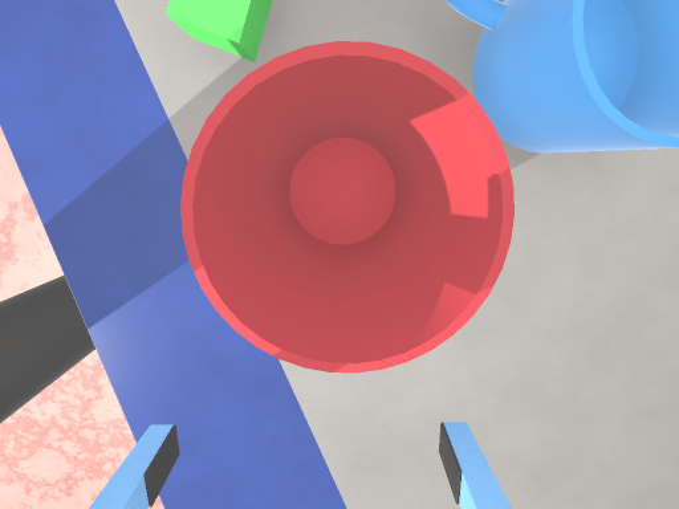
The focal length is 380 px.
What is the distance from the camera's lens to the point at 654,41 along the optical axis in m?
0.172

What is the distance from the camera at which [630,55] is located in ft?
0.596

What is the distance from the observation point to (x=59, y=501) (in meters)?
1.200

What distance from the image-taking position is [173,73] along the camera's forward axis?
18.6 cm

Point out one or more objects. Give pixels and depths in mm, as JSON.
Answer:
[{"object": "cup", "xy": [348, 207], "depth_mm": 198}, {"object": "mug", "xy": [557, 78], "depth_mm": 122}]

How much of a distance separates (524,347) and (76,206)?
0.258m

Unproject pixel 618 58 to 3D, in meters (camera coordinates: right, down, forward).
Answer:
(0.132, -0.093, 0.182)

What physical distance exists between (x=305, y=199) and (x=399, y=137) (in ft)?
0.216

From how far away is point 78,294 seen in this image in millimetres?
213

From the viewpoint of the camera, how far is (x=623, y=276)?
21.2 centimetres

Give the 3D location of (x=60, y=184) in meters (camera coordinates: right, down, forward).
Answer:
(-0.144, -0.036, 0.199)

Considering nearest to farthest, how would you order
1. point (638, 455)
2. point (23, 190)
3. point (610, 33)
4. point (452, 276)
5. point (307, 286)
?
1. point (452, 276)
2. point (307, 286)
3. point (610, 33)
4. point (638, 455)
5. point (23, 190)

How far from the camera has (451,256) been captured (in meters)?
0.124

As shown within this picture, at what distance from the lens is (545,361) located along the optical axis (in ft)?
0.735

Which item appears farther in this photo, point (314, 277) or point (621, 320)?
point (621, 320)

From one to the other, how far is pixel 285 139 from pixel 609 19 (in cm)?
16.2

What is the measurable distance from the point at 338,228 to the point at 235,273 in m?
0.091

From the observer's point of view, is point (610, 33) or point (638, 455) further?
point (638, 455)
